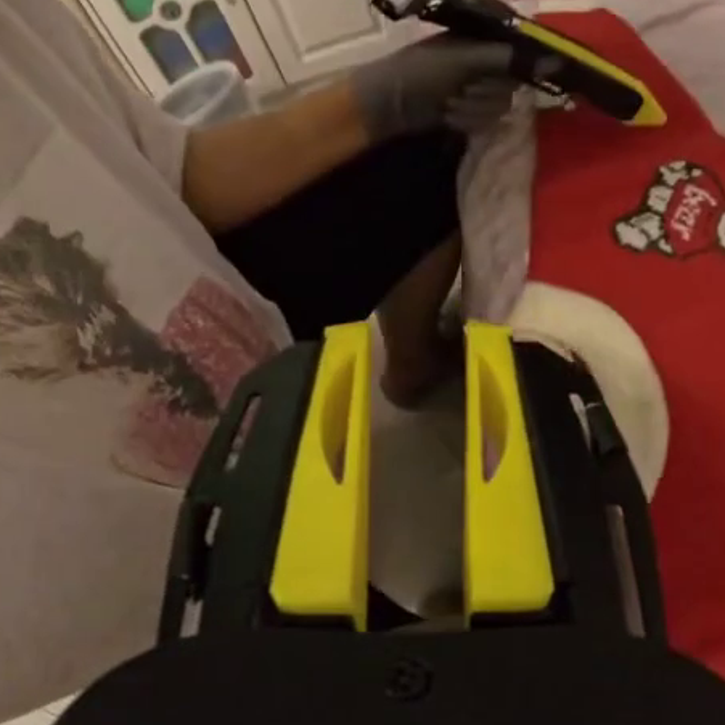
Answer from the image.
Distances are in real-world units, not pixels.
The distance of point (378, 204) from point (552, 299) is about 190 millimeters.
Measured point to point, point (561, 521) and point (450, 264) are 431 millimeters apart.
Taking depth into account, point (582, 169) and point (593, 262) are 79 millimeters apart.
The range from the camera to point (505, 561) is 64 millimeters.
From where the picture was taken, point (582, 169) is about 266 millimeters away.
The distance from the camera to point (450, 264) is 472 millimeters.
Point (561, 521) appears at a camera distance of 67 millimeters.
